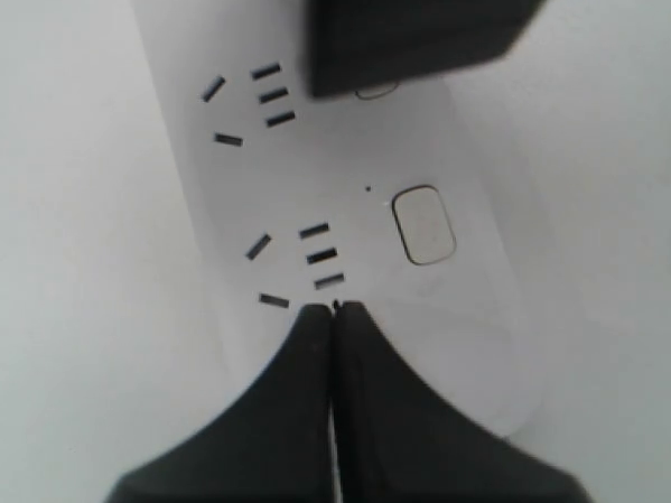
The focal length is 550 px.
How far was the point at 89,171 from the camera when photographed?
163 mm

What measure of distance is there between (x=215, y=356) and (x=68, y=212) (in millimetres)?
62

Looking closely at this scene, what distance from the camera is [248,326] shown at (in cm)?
14.0

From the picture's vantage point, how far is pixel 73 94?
16.5 centimetres

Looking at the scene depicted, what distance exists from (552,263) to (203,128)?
97mm

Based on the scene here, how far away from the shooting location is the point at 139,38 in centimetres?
16.1

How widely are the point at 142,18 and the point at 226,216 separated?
0.061 metres

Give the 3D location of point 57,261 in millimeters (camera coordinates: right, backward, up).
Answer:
(-83, -165, -3)

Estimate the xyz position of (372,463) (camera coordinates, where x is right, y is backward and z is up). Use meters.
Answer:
(0.004, -0.062, -0.023)

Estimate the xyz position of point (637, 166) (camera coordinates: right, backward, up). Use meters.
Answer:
(0.076, -0.139, 0.021)

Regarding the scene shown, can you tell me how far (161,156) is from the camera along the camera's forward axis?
0.524 ft

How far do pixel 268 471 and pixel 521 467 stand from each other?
0.027m

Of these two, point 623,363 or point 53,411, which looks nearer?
point 623,363

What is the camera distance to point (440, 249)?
132 mm

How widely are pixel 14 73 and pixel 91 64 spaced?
1.03 inches

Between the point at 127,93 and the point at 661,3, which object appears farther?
the point at 127,93

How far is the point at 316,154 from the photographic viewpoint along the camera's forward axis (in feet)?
0.451

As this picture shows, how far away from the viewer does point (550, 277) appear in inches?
5.60

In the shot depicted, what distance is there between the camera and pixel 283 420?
7.3 centimetres

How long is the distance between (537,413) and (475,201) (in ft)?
0.184
